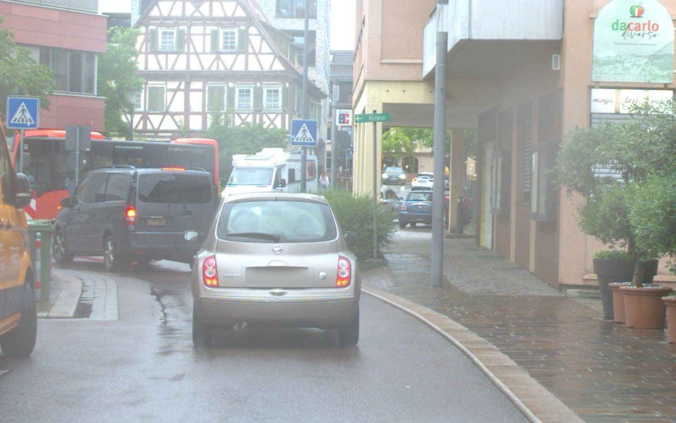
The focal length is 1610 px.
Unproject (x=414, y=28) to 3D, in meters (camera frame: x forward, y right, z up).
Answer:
(32.68, 1.56, 3.68)

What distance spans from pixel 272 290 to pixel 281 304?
6.6 inches

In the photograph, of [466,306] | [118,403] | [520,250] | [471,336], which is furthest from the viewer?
[520,250]

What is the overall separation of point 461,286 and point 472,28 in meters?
3.93

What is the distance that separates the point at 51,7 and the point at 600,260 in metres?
36.4

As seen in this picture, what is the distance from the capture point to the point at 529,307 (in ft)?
70.4

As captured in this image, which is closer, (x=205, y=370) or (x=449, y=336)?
(x=205, y=370)

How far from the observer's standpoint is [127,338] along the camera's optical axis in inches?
659

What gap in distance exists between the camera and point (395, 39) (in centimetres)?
3263

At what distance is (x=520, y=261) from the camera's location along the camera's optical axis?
30368 millimetres

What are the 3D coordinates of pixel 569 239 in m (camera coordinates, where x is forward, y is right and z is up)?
(24.31, 3.49, -0.41)

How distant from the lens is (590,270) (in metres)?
23.4

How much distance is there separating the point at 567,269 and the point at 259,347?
9.78m

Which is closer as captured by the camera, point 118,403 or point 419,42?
point 118,403

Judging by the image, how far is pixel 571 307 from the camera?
845 inches

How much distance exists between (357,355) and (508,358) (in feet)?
4.95

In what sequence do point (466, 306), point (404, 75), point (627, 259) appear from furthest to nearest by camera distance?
point (404, 75) → point (466, 306) → point (627, 259)

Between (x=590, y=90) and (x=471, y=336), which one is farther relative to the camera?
(x=590, y=90)

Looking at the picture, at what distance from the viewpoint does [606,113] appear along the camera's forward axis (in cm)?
1996

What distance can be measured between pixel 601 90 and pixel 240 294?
993cm

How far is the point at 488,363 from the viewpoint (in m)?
14.0

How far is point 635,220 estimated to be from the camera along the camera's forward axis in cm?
1802

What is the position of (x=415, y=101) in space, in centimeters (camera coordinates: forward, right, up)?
(3269, 157, 221)
